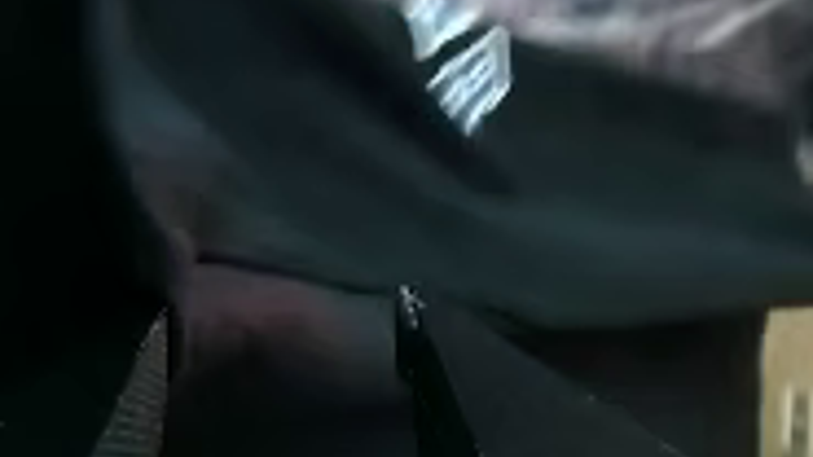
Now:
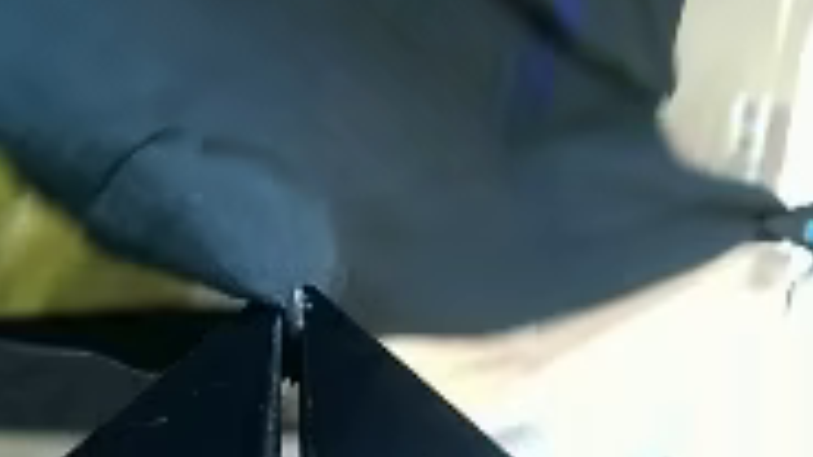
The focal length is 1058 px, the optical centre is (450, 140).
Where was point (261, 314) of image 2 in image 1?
on the gripper
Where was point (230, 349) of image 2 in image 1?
on the gripper
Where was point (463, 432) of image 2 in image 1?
on the gripper
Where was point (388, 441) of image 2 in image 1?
on the gripper
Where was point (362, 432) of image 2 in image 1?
on the gripper
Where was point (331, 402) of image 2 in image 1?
on the gripper
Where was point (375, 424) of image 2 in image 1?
on the gripper
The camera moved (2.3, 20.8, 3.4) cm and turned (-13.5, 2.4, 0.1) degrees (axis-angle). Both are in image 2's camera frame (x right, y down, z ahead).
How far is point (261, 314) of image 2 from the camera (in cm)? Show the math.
Match in image 1: it moves with the camera, so can't triangulate
Estimated depth: about 14.6 cm
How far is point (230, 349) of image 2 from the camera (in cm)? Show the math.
Match in image 1: it moves with the camera, so can't triangulate
Estimated depth: about 13.3 cm
